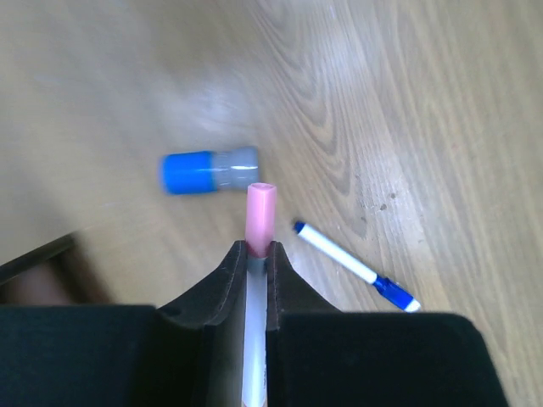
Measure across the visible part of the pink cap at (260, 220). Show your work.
Actual span: about 1.2 cm
Edges: (246, 219), (274, 221)
Span in the image = sqrt((274 - 246)^2 + (221 - 219)^2) = 28 px
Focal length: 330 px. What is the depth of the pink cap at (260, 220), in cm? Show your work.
Distance = focal length * actual span / span in the image = 330 * 1.2 / 28 = 14.1 cm
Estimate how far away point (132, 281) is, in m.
0.248
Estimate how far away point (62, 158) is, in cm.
22.9
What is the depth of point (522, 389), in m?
0.277
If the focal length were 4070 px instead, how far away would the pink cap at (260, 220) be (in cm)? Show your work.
Distance = focal length * actual span / span in the image = 4070 * 1.2 / 28 = 174.4 cm
